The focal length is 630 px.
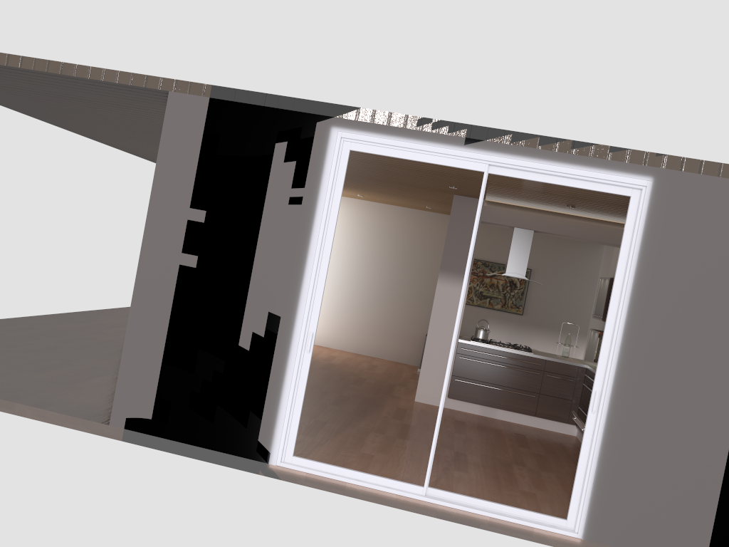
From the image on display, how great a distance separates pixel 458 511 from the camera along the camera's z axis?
4.64 metres

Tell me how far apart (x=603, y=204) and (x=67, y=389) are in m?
5.56

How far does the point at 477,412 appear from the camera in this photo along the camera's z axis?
316 inches

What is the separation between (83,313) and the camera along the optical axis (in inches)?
398

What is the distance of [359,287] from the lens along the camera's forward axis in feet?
36.8

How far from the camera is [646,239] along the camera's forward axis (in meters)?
4.46

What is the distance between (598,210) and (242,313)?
169 inches

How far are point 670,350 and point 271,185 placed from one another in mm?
3138

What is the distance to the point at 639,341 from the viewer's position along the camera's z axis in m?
4.47

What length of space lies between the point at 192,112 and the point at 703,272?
3.96 m

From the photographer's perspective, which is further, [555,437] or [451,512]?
[555,437]

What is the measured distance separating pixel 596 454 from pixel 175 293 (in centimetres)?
338

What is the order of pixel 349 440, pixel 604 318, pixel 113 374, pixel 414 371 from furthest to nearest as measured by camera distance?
pixel 414 371, pixel 604 318, pixel 113 374, pixel 349 440

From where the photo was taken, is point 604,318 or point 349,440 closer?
point 349,440

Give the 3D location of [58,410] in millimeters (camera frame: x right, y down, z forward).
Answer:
(-2511, 1123, 5173)

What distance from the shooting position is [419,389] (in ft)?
26.7

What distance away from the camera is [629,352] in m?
4.48

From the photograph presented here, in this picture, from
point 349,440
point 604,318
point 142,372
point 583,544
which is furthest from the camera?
point 604,318

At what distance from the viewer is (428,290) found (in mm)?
11049

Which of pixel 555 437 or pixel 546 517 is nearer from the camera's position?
pixel 546 517

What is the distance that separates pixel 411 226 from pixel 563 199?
4.52 m

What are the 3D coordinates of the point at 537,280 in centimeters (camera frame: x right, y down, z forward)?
(295, 13, 1078)

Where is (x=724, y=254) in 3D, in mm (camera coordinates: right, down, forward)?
(2500, -131, 4387)
